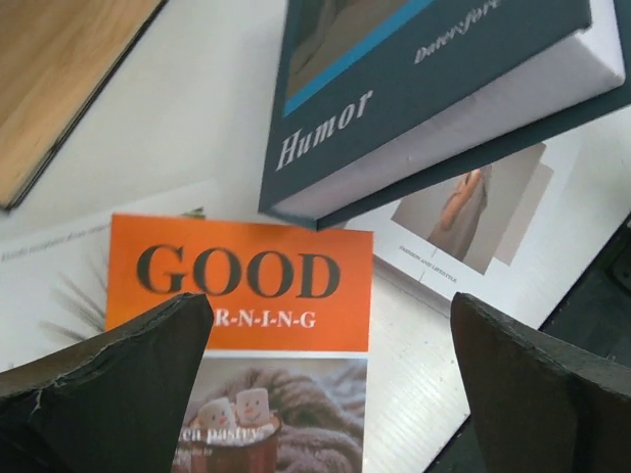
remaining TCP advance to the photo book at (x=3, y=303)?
9.2 cm
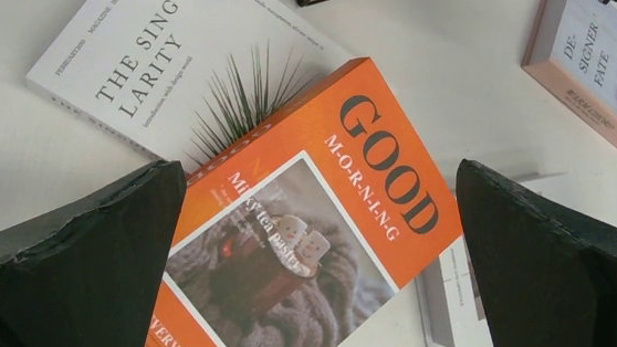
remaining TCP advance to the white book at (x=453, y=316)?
6.3 cm
